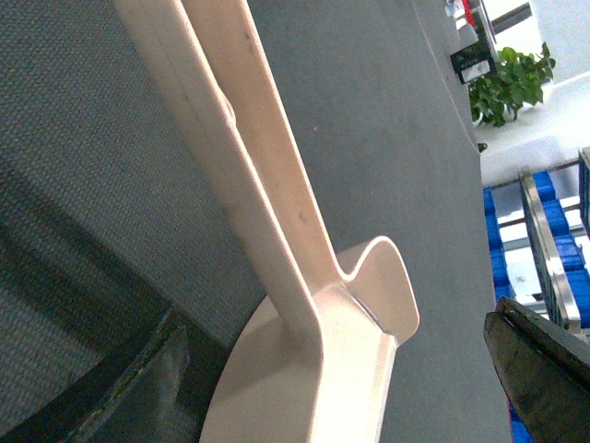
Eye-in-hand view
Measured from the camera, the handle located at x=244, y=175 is 0.103m away.
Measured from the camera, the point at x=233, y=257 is 0.202m away.
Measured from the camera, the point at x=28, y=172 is 0.129m away.
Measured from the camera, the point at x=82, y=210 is 0.141m away.
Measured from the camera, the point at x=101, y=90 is 0.162m away.
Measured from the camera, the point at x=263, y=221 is 0.108m away.
